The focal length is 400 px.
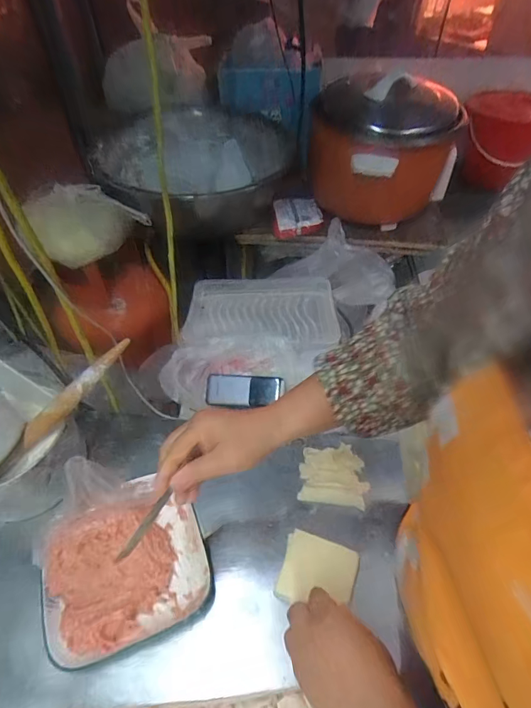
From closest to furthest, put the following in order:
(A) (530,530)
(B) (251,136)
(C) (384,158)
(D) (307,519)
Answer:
(A) (530,530), (D) (307,519), (C) (384,158), (B) (251,136)

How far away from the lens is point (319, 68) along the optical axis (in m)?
1.006

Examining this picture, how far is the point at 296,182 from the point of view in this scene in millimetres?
998

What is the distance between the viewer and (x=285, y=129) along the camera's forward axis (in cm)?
113.9

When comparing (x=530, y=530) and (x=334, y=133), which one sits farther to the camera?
(x=334, y=133)

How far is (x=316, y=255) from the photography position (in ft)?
3.080

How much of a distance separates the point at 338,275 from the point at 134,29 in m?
1.144

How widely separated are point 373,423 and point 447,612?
180 millimetres

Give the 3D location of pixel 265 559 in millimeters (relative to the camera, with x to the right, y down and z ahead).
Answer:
(0, 260, 503)

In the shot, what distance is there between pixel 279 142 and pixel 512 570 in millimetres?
1205

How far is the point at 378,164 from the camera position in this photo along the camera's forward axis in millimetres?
858

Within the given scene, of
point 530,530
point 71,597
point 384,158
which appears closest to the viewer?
point 530,530

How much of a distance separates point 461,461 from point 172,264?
58.2 centimetres

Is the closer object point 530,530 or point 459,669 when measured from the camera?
point 530,530

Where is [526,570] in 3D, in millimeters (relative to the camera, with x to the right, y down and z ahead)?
(118, 98, 179)

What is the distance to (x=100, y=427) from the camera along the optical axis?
0.624 metres

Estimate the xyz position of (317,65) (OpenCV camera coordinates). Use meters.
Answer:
(0.131, -0.720, 0.994)

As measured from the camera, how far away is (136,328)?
3.391 feet

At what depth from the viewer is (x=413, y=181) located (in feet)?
3.560

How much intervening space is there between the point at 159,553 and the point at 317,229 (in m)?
0.820

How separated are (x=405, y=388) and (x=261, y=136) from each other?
3.196ft

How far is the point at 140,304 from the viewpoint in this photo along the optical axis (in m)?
0.998
